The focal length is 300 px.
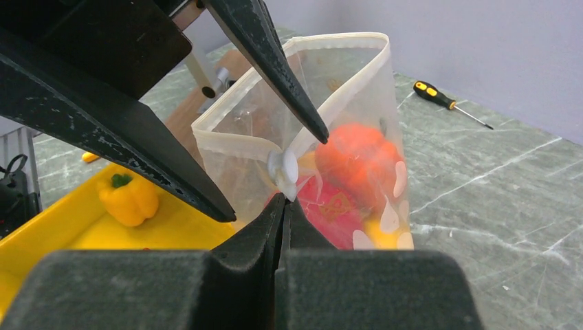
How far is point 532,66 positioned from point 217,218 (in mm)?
520

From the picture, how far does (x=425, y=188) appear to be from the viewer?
1.399ft

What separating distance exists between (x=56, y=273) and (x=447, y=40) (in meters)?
0.61

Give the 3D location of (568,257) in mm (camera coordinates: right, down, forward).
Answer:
(306, 106, 333)

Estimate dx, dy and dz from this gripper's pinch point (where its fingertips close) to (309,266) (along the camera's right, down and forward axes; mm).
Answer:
(7, -8, -117)

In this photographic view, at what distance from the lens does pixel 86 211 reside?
46.0 centimetres

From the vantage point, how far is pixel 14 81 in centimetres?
8.3

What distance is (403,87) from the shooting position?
593 mm

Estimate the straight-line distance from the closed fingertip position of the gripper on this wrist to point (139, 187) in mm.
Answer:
342

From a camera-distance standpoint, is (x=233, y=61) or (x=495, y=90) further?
(x=233, y=61)

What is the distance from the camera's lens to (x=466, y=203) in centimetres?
39.9

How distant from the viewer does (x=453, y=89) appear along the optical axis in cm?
55.4

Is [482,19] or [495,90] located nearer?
[482,19]

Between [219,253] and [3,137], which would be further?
[3,137]

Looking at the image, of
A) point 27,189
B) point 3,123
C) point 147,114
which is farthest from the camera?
point 3,123

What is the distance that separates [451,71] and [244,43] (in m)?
0.55

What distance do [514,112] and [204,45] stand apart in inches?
31.28

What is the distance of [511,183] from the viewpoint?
0.41 meters

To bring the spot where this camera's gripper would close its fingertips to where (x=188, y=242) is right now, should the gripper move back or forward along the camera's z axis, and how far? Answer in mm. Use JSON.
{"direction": "forward", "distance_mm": 274}

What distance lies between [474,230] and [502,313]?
0.320ft

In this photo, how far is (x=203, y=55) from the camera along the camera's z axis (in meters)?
0.53

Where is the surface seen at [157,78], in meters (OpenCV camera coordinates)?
(-0.068, -0.041, 0.144)

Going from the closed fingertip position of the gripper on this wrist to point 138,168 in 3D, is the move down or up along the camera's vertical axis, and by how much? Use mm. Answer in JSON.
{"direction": "up", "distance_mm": 17}

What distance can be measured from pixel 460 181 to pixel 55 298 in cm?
47.2

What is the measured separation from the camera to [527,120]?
47.6cm

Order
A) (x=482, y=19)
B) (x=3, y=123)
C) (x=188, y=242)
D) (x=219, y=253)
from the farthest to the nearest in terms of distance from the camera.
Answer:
(x=3, y=123), (x=482, y=19), (x=188, y=242), (x=219, y=253)

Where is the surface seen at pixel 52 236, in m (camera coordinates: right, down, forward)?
(-0.360, 0.108, 0.435)
